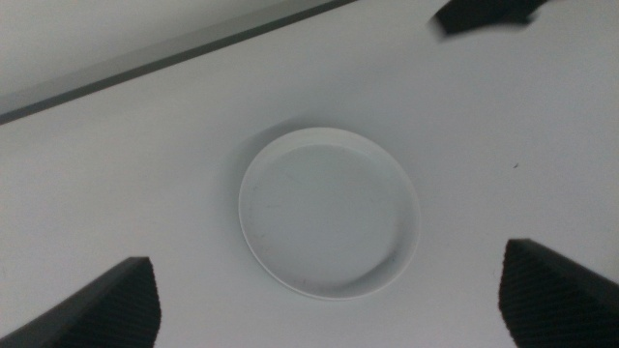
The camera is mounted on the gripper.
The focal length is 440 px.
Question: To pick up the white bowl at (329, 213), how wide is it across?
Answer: It's about 19.2 centimeters across.

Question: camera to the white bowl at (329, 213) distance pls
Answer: It's about 45.8 centimeters away.

